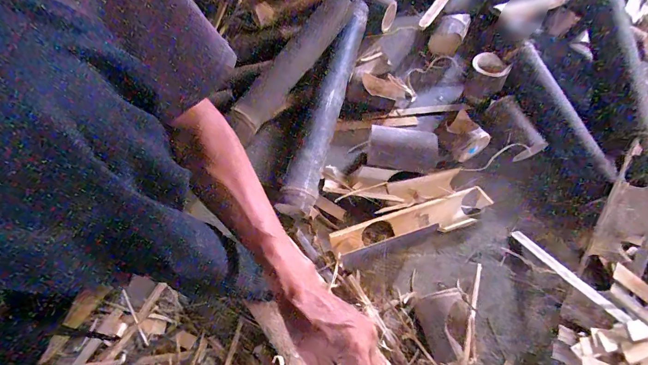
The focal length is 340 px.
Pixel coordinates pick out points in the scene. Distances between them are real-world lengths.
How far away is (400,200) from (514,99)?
31.6 cm

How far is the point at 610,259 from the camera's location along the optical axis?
58.6 centimetres

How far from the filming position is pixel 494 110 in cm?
69.4

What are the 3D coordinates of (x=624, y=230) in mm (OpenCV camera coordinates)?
(525, 84, 587)

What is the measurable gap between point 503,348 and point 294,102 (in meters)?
0.59

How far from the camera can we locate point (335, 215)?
0.62 meters

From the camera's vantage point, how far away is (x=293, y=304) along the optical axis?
0.31 metres

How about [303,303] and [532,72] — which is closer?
[303,303]

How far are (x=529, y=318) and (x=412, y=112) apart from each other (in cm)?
45.1

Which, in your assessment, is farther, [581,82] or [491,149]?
[581,82]

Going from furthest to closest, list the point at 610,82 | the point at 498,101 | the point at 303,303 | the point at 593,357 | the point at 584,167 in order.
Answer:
the point at 610,82 > the point at 498,101 > the point at 584,167 > the point at 593,357 > the point at 303,303

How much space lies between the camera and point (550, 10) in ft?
2.49

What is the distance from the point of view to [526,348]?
535 millimetres

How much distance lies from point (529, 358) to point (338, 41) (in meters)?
0.72

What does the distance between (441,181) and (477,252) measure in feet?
0.47

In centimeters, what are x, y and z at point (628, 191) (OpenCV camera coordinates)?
(53.1, 1.6, 58.6)

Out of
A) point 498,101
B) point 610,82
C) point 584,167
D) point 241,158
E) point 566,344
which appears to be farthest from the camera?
point 610,82

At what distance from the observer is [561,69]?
0.83 m

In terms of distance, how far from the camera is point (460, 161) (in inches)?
26.98

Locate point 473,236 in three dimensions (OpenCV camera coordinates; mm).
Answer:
(277, 99, 622)

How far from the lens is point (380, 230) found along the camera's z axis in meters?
0.61

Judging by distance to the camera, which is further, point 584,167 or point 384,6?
point 384,6

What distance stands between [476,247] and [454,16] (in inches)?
21.20
